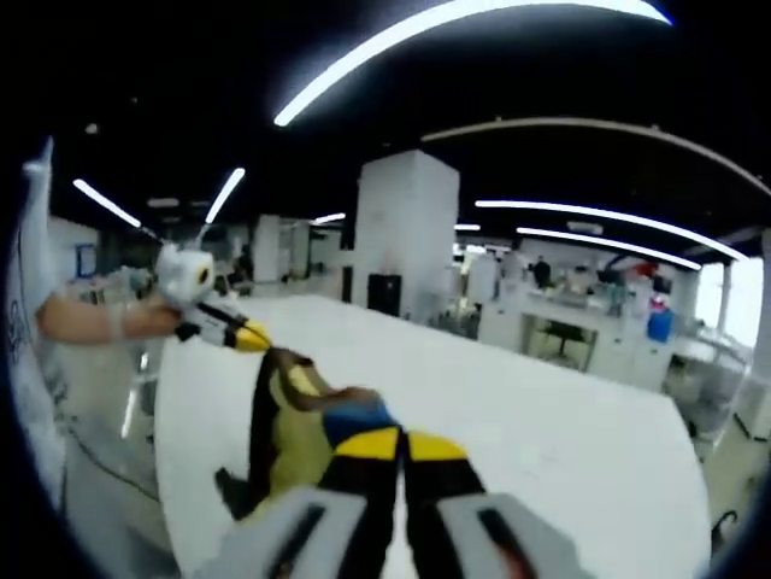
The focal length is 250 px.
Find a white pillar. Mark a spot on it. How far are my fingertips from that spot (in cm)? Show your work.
Where the fingertips would meet: pixel (417, 414), depth ≈ 12.8 cm
White pillar: pixel (407, 189), depth ≈ 283.3 cm
Forward = object depth - fingertip depth = 283.3 - 12.8 = 270.5 cm
Right of the fingertips ≈ 12.1 cm
Down from the fingertips ≈ -152.9 cm
Total distance = √(forward² + right² + down²) = √(270.5² + 12.1² + (-152.9)²) = 311.0 cm
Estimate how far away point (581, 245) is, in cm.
491.7
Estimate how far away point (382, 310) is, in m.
2.909
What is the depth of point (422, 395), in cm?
63.3
